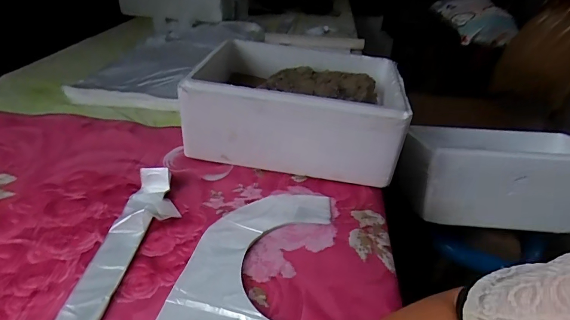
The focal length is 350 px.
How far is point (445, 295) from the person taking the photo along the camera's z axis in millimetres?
324

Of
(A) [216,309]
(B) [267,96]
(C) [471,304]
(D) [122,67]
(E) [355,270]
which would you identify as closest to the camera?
(C) [471,304]

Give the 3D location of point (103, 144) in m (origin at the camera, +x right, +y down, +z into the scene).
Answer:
(-0.334, -0.028, 0.653)

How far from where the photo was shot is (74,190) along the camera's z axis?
0.560 meters

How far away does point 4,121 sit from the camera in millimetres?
691

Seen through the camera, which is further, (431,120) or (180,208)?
(431,120)

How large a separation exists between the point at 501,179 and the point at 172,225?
0.609 meters

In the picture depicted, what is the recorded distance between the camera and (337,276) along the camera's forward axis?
0.464 metres

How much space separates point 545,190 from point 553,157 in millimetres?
68

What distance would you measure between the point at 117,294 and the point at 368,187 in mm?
412

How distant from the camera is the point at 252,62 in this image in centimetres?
80.7

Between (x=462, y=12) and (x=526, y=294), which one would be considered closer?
(x=526, y=294)

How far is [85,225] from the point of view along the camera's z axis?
50.7 cm

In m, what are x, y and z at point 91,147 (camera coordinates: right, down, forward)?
(-0.352, -0.023, 0.644)

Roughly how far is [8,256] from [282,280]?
1.161 feet

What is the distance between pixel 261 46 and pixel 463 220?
1.802 feet

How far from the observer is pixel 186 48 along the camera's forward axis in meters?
0.968

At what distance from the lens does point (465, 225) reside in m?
0.719

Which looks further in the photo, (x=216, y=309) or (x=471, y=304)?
(x=216, y=309)

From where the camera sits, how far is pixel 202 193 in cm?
58.1

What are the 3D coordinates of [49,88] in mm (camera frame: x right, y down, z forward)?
(-536, -164, 809)

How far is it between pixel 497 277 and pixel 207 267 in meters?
0.320

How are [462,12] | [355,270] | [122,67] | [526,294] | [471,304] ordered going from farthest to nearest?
[462,12]
[122,67]
[355,270]
[471,304]
[526,294]
